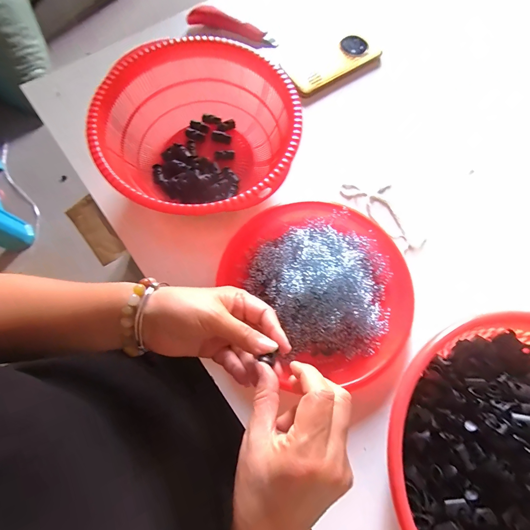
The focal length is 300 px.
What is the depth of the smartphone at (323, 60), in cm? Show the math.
Edges: (294, 86), (375, 42)
Actual size across the view ≈ 14.7 cm
Size in the image = √((375 − 294)² + (86 − 42)²) = 92 px
Depth = focal length × actual size ÷ size in the image = 300 × 14.7 ÷ 92 = 47.9 cm
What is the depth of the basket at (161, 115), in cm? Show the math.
Edges: (85, 125), (302, 125)
Actual size across the view ≈ 27.3 cm
Size in the image = 302 − 85 = 217 px
Depth = focal length × actual size ÷ size in the image = 300 × 27.3 ÷ 217 = 37.7 cm
